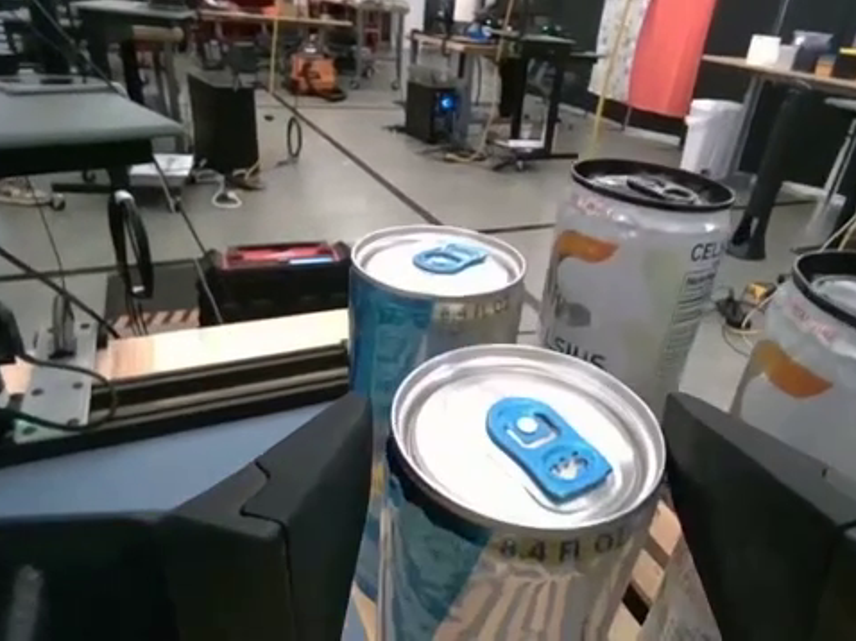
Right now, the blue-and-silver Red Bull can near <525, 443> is 8 mm from the gripper tips.
